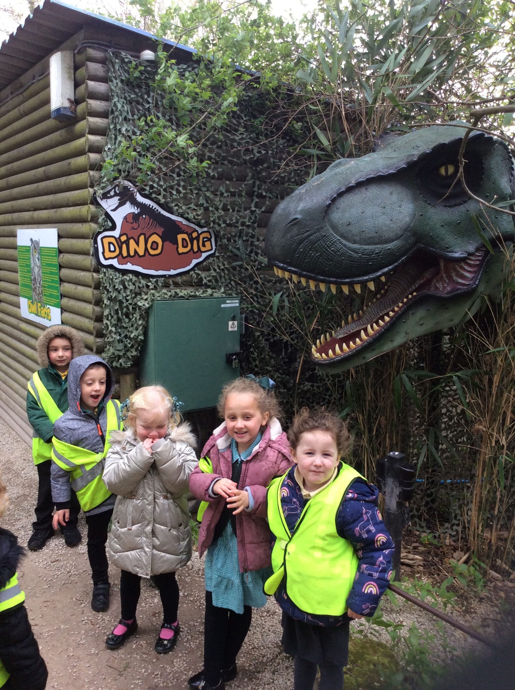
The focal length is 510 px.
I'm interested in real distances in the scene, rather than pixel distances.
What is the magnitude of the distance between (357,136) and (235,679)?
3.50 m

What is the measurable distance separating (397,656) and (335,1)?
4098 mm

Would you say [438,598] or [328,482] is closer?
[328,482]

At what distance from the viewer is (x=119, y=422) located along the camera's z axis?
9.94 ft

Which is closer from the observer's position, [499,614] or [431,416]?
[499,614]

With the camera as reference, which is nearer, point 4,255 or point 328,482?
point 328,482

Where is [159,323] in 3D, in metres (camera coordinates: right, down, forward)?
(-0.70, -0.16, 3.68)

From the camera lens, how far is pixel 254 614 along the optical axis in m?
2.83

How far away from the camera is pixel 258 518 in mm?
2092

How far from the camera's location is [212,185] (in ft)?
13.4

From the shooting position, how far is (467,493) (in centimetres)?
325

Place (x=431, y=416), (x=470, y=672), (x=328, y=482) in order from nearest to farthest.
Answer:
1. (x=470, y=672)
2. (x=328, y=482)
3. (x=431, y=416)

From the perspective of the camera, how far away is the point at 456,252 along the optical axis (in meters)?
2.60

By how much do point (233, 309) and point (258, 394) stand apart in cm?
202

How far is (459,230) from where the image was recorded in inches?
102

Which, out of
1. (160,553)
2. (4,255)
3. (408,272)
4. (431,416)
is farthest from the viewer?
(4,255)

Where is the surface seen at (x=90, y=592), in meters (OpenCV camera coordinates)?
(-1.00, 1.47, 3.06)

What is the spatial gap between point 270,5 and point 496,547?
175 inches

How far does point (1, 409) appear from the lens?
21.1 feet

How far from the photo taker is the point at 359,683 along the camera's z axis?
2.28 metres

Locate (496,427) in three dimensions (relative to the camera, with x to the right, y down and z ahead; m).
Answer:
(1.38, 0.47, 2.96)

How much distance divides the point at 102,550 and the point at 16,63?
4162 mm

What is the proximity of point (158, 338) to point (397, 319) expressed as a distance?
5.78 feet
